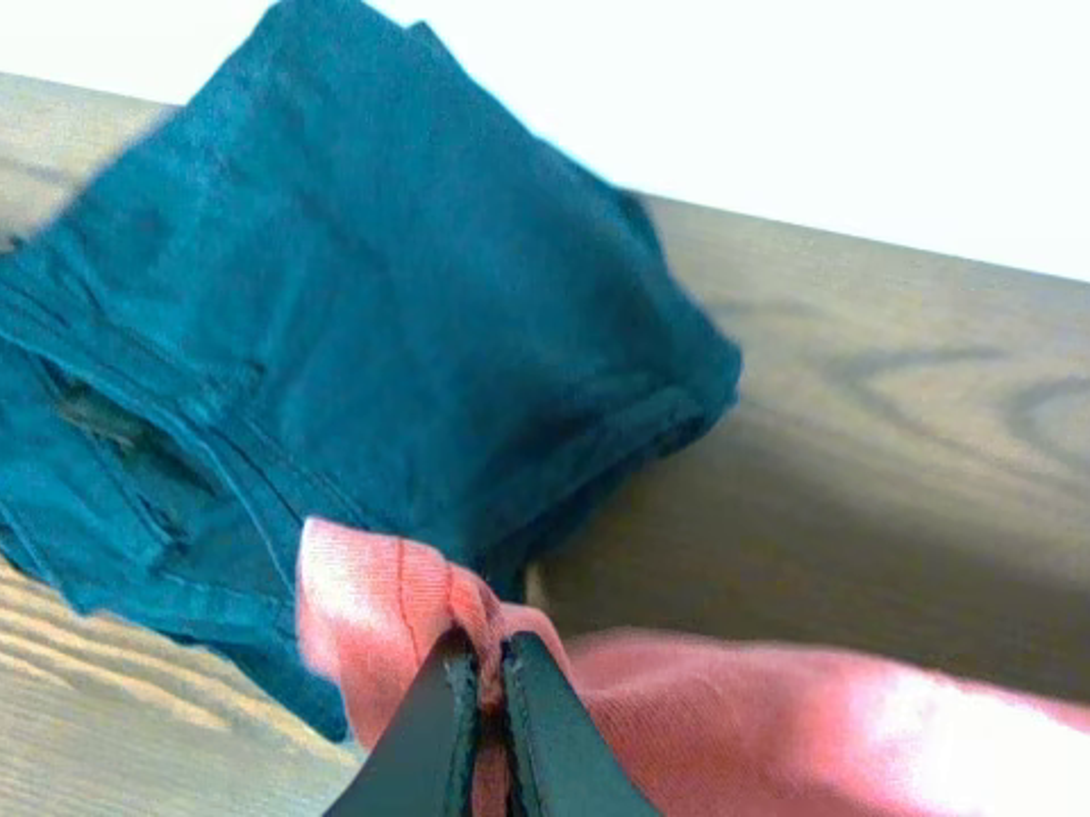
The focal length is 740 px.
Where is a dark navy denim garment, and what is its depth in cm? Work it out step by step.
Location: (341, 318)
Edges: (39, 580), (548, 145)
Span in the image = √((548 - 39)² + (580 - 145)²) = 670 px
True span ≈ 26.8 cm
Distance = focal length × true span / span in the image = 740 × 26.8 / 670 = 29.6 cm
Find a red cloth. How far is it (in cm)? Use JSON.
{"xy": [952, 750], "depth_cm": 23.8}
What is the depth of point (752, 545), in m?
0.366
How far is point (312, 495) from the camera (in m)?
0.255
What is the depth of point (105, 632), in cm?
34.5
